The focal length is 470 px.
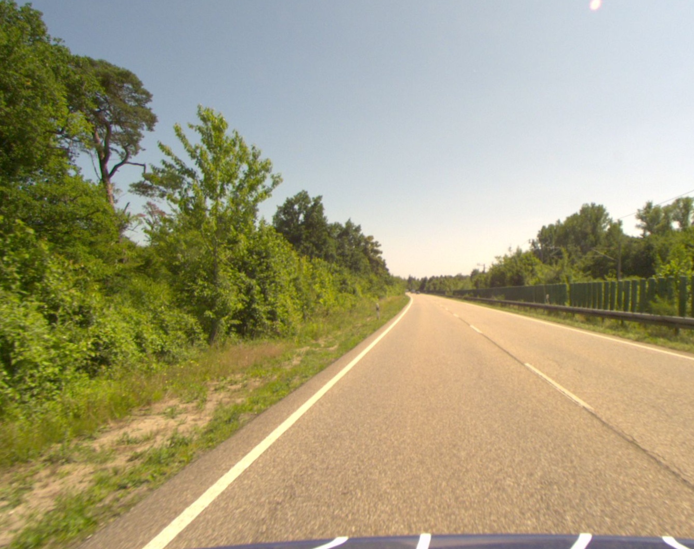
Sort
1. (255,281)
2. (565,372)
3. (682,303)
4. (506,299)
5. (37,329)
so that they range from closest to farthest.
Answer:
(37,329)
(565,372)
(682,303)
(255,281)
(506,299)

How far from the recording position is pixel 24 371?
640cm

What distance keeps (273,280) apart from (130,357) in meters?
8.04

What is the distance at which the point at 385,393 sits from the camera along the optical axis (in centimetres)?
796

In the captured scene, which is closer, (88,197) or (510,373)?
(510,373)

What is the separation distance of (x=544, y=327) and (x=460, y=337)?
5.23 metres

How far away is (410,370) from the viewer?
995cm

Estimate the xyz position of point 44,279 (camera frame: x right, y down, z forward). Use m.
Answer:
(-4.34, 0.11, 7.92)

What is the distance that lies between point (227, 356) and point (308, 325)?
8.32 metres

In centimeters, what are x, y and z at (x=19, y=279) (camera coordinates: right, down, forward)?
(-457, 11, 775)

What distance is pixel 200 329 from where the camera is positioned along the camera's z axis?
1534cm

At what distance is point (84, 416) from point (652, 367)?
10054 millimetres

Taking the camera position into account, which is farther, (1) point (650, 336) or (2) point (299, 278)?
(2) point (299, 278)

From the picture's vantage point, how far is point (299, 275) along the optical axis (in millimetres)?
23202

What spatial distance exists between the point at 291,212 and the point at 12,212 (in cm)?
4654

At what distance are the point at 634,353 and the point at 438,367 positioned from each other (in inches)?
214

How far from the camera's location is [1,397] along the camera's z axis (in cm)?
641

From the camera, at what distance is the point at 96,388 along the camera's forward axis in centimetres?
846

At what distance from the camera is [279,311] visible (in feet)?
58.4

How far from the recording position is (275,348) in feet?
49.7

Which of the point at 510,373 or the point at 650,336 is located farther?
the point at 650,336

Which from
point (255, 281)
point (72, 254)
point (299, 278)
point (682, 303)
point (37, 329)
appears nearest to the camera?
point (37, 329)

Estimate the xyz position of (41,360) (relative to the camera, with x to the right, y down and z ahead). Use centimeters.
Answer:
(-403, 120, 722)
